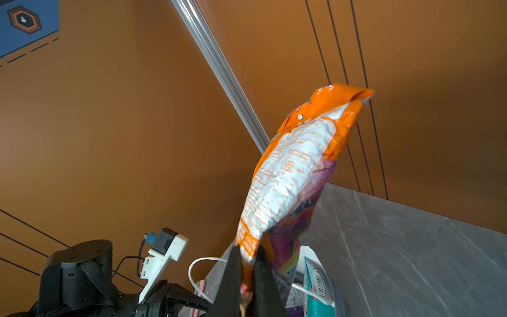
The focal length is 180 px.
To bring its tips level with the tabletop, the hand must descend 458 mm.
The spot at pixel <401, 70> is 366 mm above the tabletop.
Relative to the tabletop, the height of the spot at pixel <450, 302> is 0 mm.
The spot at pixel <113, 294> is 385 mm above the tabletop.
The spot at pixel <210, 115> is 405 mm above the tabletop.
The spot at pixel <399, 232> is 0 mm above the tabletop.
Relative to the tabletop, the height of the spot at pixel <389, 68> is 374 mm.
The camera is 538 mm above the tabletop.
